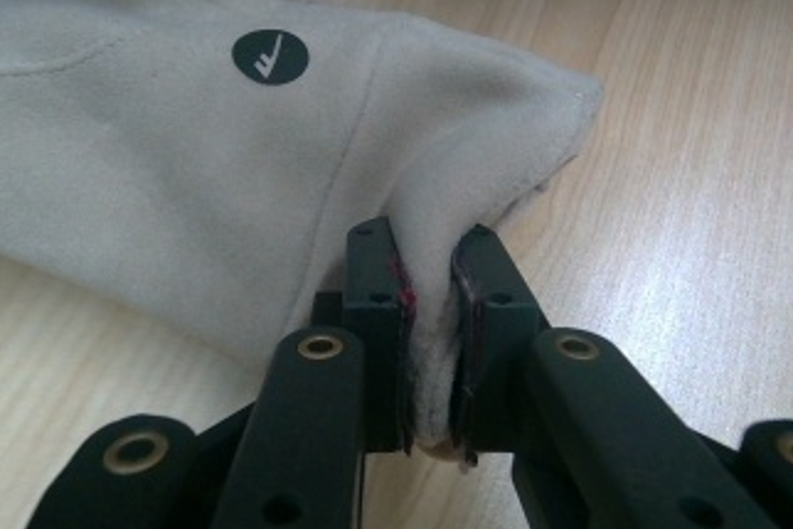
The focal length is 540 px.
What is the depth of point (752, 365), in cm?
11.8
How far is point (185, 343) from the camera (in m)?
0.118
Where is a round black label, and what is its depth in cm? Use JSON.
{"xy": [269, 52], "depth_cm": 14.4}
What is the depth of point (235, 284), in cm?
12.4
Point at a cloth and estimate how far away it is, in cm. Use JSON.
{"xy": [144, 121], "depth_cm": 13.8}
